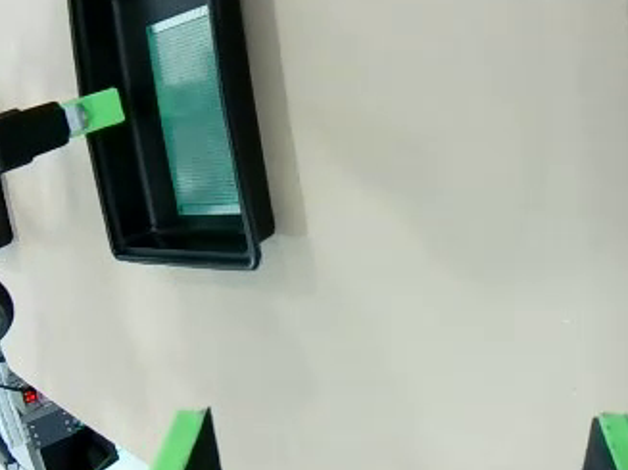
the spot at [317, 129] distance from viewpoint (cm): 32.8
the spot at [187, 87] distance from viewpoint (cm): 40.1
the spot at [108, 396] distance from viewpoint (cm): 64.0
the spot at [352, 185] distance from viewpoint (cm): 32.1
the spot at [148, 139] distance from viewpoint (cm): 43.2
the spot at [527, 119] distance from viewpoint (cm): 24.4
